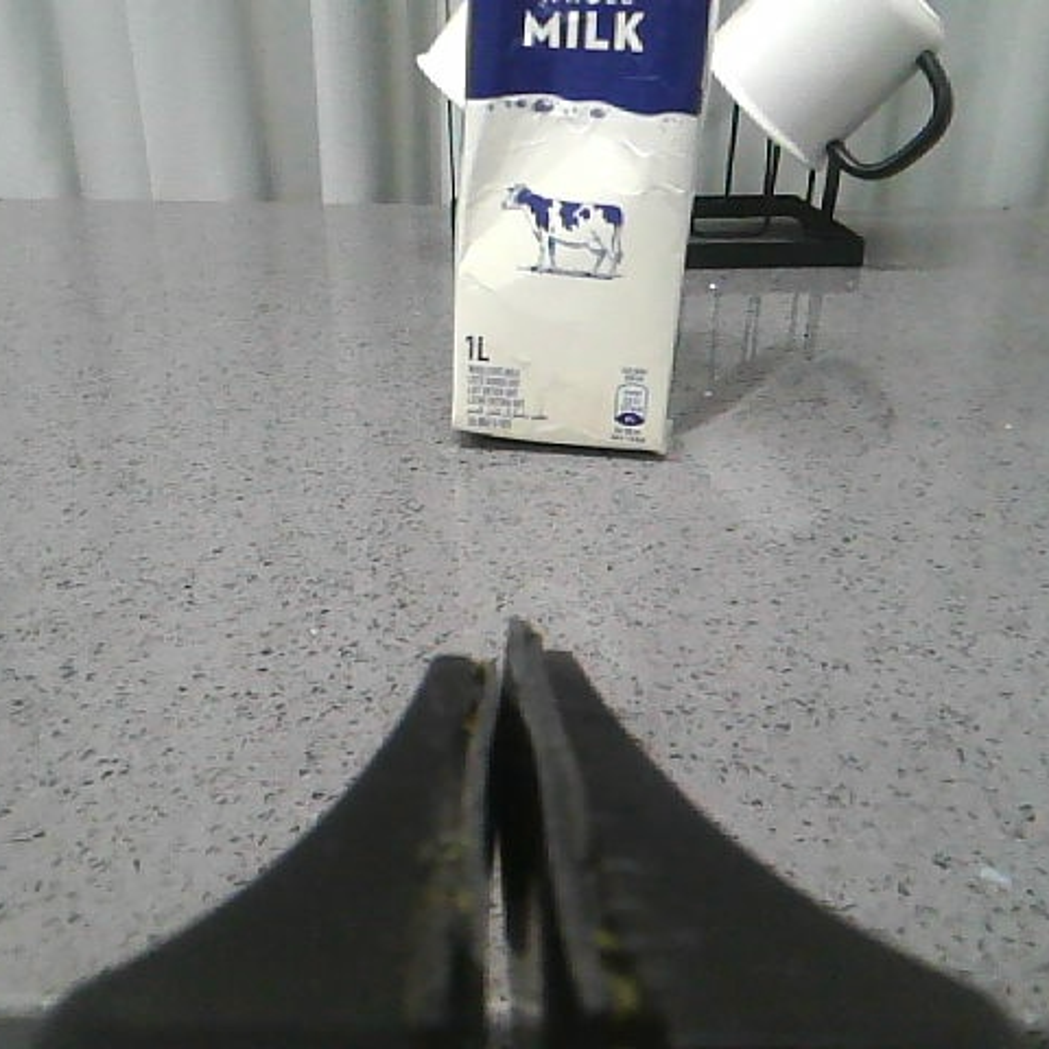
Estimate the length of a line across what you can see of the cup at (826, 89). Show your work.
True size ≈ 10.7 cm
Edge pixels: (726, 89), (949, 89)
Size in pixels = 949 - 726 = 223 px
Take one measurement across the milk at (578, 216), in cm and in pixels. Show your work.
True size ≈ 7.0 cm
Edge pixels: (460, 207), (687, 226)
Size in pixels = √((687 - 460)² + (226 - 207)²) = 228 px
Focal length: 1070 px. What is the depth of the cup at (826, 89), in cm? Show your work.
Depth = focal length × true size / size in pixels = 1070 × 10.7 / 223 = 51.3 cm
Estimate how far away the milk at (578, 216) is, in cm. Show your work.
Depth = focal length × true size / size in pixels = 1070 × 7.0 / 228 = 32.9 cm
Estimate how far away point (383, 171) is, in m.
0.748
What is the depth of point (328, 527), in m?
0.319
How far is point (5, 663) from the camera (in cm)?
25.7
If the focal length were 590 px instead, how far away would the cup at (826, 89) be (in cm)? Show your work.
Depth = focal length × true size / size in pixels = 590 × 10.7 / 223 = 28.3 cm
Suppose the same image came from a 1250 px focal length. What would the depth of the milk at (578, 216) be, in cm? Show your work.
Depth = focal length × true size / size in pixels = 1250 × 7.0 / 228 = 38.4 cm
